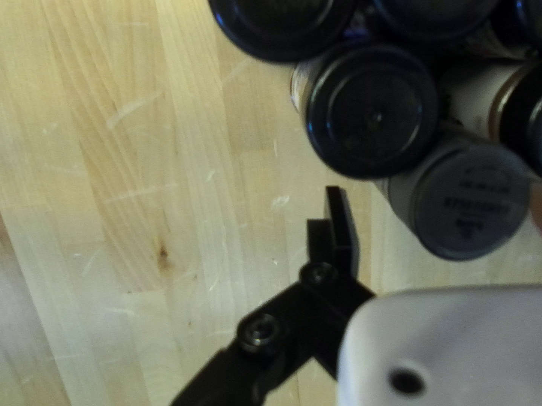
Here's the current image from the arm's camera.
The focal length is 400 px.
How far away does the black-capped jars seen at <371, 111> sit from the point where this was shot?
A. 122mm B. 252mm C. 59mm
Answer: A
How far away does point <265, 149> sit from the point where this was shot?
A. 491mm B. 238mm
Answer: B
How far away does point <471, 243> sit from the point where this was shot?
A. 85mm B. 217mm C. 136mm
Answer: C
